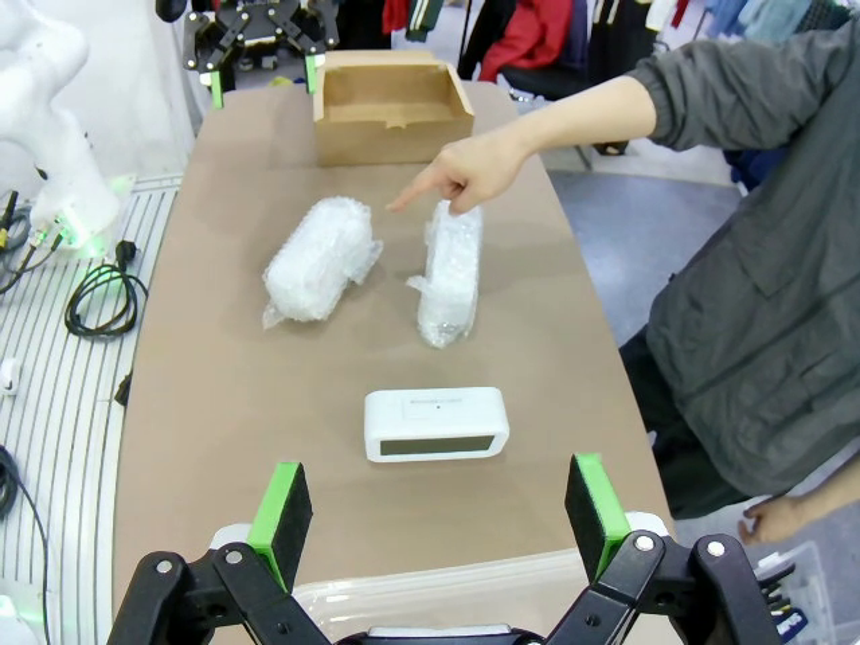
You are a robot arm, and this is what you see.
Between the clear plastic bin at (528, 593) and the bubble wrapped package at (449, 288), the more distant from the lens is the bubble wrapped package.
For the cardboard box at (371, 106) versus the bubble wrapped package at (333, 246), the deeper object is the cardboard box.
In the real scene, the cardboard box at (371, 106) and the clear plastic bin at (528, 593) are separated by 81.4cm, point to point.
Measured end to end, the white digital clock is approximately 13.1cm.
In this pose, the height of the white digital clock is 7.2cm.
